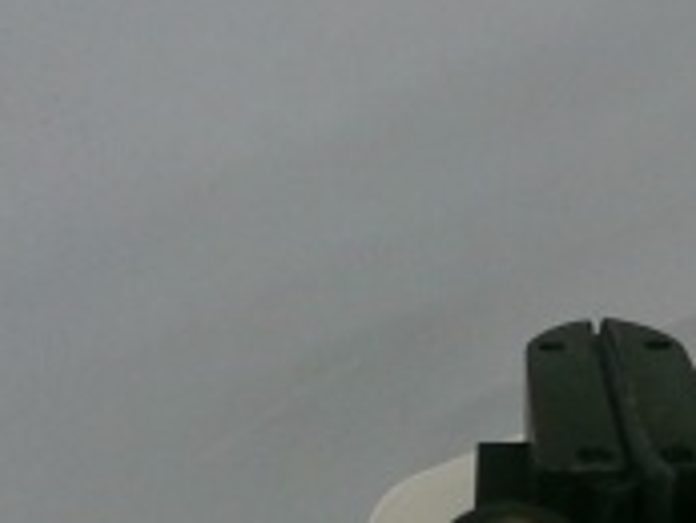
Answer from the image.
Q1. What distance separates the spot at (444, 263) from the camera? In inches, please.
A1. 7.2 in.

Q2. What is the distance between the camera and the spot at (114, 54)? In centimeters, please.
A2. 24.0 cm.

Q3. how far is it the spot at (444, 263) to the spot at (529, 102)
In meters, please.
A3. 0.041 m.

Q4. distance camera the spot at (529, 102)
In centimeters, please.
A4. 19.0 cm.

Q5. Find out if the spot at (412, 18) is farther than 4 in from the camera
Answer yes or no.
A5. Yes.

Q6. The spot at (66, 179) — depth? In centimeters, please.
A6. 22.9 cm.

